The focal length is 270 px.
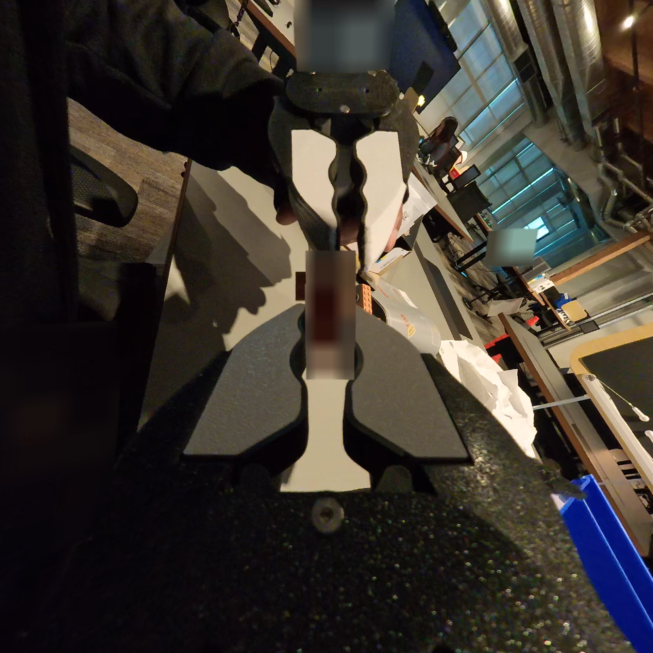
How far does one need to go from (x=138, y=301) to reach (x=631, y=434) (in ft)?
2.438

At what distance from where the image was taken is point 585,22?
3.641 meters

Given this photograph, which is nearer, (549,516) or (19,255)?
(549,516)

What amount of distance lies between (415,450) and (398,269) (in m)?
0.571

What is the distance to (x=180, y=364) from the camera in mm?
197

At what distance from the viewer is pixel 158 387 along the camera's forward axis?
0.592 feet

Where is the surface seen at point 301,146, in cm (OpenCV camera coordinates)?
(-1.5, -10.6, 16.1)

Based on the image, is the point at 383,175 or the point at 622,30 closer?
the point at 383,175

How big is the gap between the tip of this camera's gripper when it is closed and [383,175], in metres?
0.084

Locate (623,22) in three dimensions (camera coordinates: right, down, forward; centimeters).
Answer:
(376.9, -385.9, 348.0)

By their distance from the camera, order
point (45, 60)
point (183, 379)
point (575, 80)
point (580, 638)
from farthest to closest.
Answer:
point (575, 80), point (183, 379), point (45, 60), point (580, 638)

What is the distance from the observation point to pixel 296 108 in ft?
0.555

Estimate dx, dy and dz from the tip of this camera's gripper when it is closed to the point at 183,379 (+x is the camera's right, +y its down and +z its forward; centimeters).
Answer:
(-10.1, 4.7, 5.0)

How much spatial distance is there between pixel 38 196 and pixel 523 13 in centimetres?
685.7

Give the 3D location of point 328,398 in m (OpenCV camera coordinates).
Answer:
(0.002, 0.072, 0.276)

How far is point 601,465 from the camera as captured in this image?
4.510ft

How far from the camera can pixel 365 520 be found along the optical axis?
4.9 cm

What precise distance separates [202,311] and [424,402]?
0.205 m

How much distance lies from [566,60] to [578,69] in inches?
12.09

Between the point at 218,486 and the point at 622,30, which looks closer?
the point at 218,486

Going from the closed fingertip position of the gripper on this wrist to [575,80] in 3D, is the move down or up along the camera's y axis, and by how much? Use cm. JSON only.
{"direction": "up", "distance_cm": 387.5}

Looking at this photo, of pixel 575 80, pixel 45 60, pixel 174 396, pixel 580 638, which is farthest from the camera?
pixel 575 80

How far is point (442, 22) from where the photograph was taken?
4164 mm

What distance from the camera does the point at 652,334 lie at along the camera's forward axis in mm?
511

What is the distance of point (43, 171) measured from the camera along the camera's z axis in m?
0.127

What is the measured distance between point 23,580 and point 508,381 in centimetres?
59.4

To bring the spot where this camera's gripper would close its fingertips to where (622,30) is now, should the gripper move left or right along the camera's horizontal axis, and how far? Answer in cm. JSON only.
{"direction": "right", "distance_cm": 382.3}
